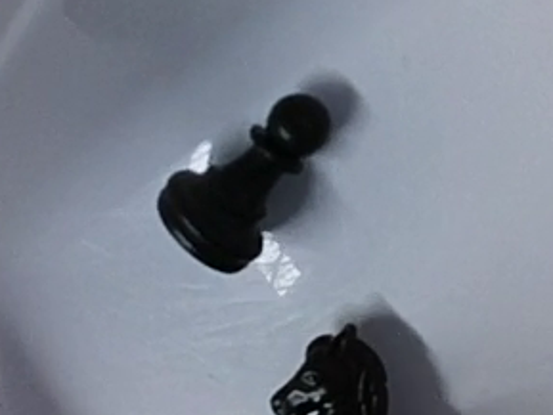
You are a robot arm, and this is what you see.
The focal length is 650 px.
(1) Please tell me the depth of pixel x=420, y=272 as seen from the camera. Give it in inches. Round it.
Solution: Around 3 inches
(2) What's the depth of pixel x=146, y=289 in this frame (inches)? Round it.
Solution: Around 4 inches
(3) what depth is pixel x=165, y=64 at
Give it in inches. Round it.
Solution: Around 4 inches
(4) please estimate depth for pixel x=148, y=67
Give it in inches. Round it.
Solution: Around 4 inches
(5) I want to know how far pixel x=295, y=220 is from the camera. Give it in inches. Round it.
Solution: Around 4 inches
